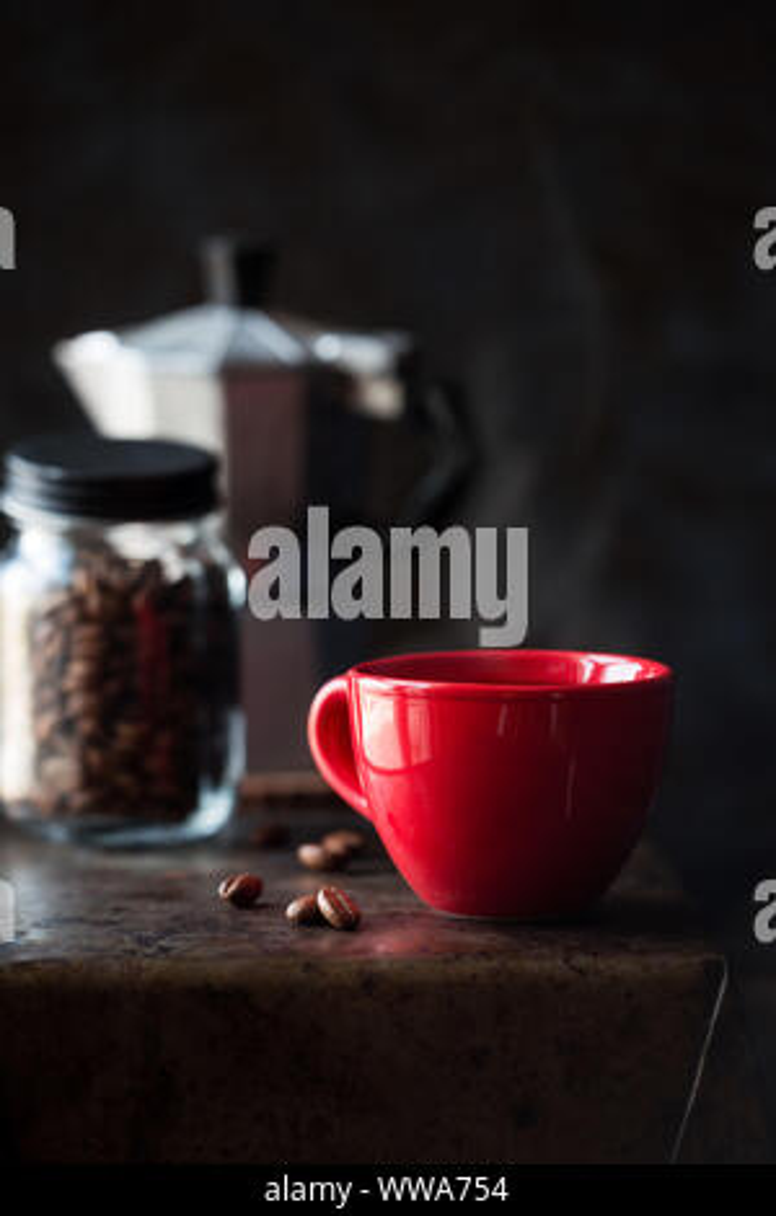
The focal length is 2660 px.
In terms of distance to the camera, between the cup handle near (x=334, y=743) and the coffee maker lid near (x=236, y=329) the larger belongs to the coffee maker lid.
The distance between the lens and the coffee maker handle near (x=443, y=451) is 94.4 cm.
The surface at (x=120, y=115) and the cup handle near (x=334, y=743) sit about 49.8 cm from each other.
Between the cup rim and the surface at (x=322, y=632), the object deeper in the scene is the surface at (x=322, y=632).
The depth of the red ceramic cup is 60.6 cm.
